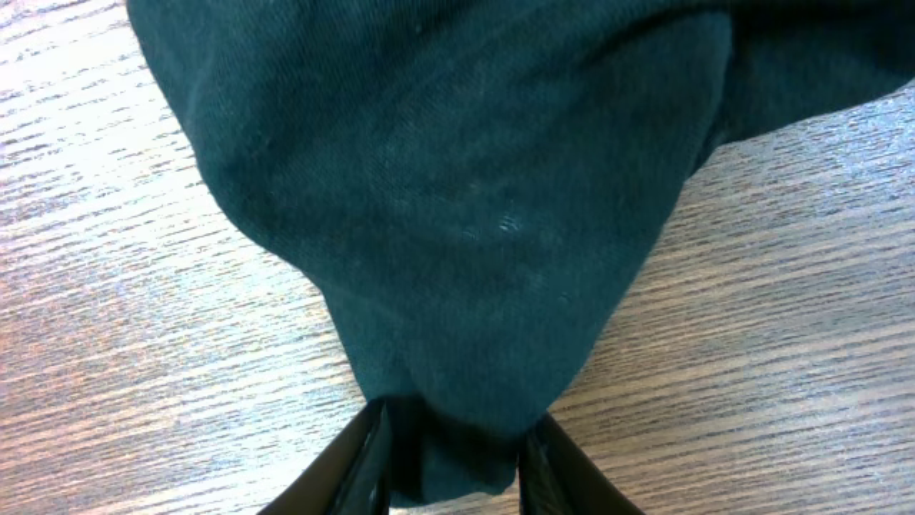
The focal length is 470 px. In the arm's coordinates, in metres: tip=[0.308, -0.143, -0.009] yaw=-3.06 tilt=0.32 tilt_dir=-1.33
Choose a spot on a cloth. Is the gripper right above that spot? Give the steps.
Cloth: at (452, 145)
Going straight down, the gripper lands at: (452, 422)
Offset right in the image ≈ 0.000 m
Offset up in the image ≈ 0.054 m
Image right, in the arm's axes = (cos(yaw), sin(yaw)) = (cos(-3.06), sin(-3.06)) = (-0.997, -0.082)
Image up, in the arm's axes = (-sin(yaw), cos(yaw)) = (0.082, -0.997)
Move = offset right · image right + offset up · image up = 0.000 · (-0.997, -0.082) + 0.054 · (0.082, -0.997) = (0.004, -0.054) m
Goal = tip + move = (0.308, -0.143) + (0.004, -0.054) = (0.312, -0.197) m
Distance to move = √(0.004² + (-0.054)²) = 0.054 m
Lined up (within 0.02 m)? 0.054 ≥ 0.02, so no
